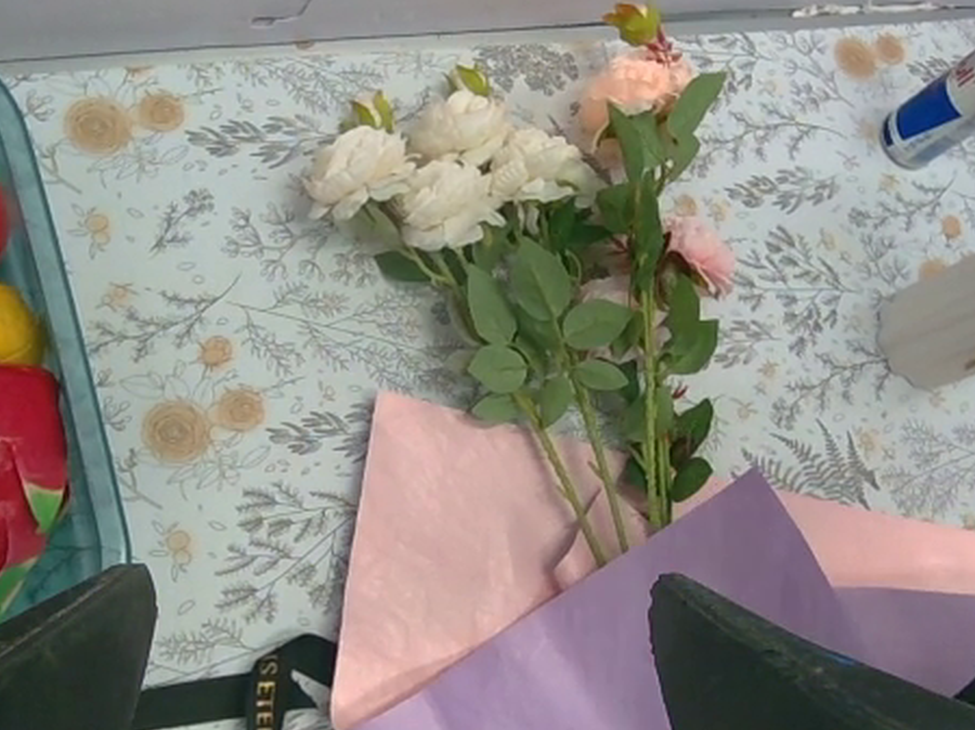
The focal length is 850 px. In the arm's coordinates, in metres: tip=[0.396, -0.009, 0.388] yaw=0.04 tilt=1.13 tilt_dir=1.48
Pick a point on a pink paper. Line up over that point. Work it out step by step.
Pink paper: at (462, 525)
Spot straight below the gripper: (235, 654)
Gap right in the picture: about 0.138 m
Gap up in the picture: about 0.084 m
Picture right, in the arm's axes = (cos(yaw), sin(yaw)) = (cos(0.04), sin(0.04)) = (0.999, 0.040)
Picture up, in the arm's axes = (-sin(yaw), cos(yaw)) = (-0.040, 0.999)
Move = gap right * picture right + gap up * picture up = 0.138 * (0.999, 0.040) + 0.084 * (-0.040, 0.999) = (0.135, 0.089) m
Target = tip + move = (0.396, -0.009) + (0.135, 0.089) = (0.531, 0.080) m
Distance to move = sqrt(0.135^2 + 0.089^2) = 0.162 m
Lined up already (within 0.02 m)? 0.162 >= 0.02, so no
